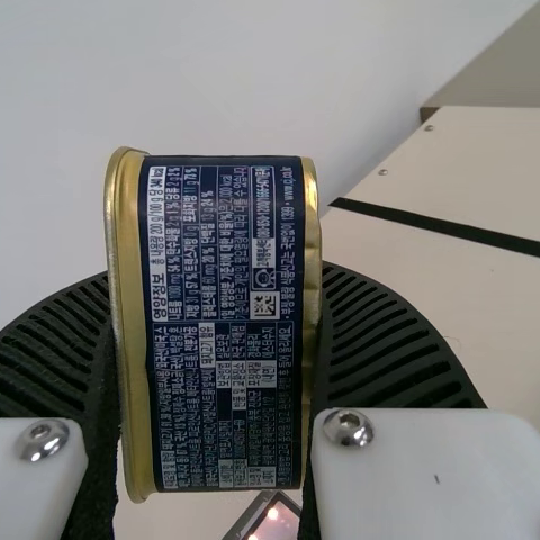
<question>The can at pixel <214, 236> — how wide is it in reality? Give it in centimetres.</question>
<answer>Maybe 4.7 cm.</answer>
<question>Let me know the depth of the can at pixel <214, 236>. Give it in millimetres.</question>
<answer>97 mm.</answer>
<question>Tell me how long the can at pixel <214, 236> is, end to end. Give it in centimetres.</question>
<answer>Looks like 8.1 cm.</answer>
